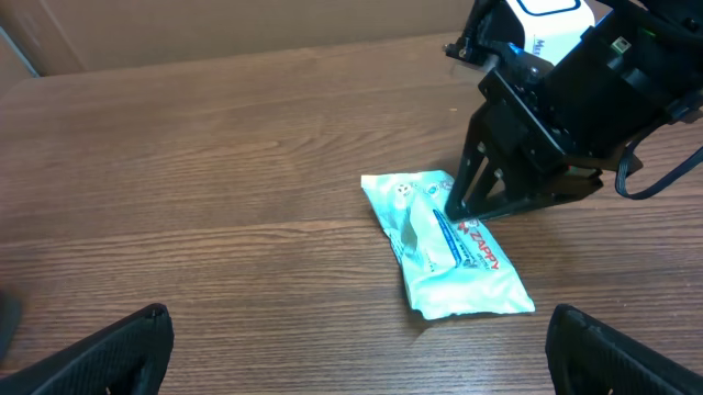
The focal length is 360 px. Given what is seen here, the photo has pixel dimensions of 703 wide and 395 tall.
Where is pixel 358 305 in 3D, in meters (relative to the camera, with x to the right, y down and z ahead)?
(0.004, 0.074, 0.248)

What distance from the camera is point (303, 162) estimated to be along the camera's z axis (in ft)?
1.20

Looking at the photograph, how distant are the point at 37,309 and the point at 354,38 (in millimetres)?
534

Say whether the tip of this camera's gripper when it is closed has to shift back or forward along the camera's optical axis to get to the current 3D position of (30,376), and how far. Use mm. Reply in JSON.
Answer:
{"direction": "back", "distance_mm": 35}

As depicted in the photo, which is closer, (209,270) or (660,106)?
(660,106)

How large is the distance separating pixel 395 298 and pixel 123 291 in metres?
0.21

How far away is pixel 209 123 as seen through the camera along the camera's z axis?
0.44 m

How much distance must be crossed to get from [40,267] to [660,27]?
446mm

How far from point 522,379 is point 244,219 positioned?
24.0 cm

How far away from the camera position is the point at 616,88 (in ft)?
0.53

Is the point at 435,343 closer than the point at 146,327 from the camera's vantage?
No

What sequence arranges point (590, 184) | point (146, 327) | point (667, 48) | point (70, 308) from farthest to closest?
point (70, 308)
point (590, 184)
point (667, 48)
point (146, 327)

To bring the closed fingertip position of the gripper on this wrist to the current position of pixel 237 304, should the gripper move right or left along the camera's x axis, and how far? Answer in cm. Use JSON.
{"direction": "left", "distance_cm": 8.2}

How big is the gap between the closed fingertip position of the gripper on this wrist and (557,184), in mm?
147

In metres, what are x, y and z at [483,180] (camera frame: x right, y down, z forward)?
(0.090, -0.013, 0.245)

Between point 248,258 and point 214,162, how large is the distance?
14.2 cm

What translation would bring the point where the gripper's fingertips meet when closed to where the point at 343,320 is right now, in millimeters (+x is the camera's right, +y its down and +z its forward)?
(-6, 49, 146)

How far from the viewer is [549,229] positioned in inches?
10.92

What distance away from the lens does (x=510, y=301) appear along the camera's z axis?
8.97 inches

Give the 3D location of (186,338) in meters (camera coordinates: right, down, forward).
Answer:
(-0.114, 0.096, 0.243)

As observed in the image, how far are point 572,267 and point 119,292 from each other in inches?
13.38

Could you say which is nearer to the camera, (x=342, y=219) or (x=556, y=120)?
(x=556, y=120)

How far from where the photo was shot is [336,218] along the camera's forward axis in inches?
12.08

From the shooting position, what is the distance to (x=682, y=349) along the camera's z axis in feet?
0.68

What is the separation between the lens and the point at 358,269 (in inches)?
10.58

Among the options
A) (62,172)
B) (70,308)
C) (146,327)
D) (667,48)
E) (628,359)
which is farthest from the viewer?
(62,172)

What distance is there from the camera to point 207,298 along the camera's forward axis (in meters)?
0.26
